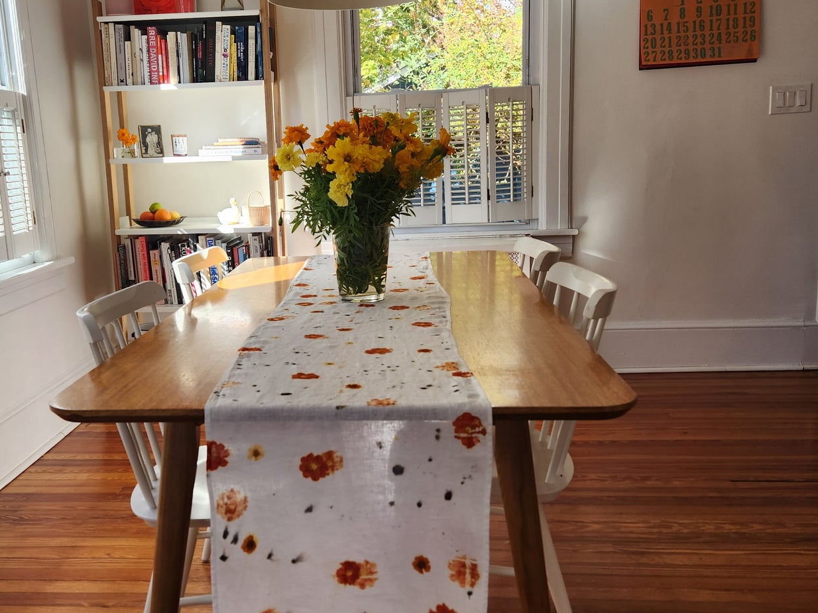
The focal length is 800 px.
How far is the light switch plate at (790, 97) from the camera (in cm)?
360.5
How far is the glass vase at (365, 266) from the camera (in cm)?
185.7
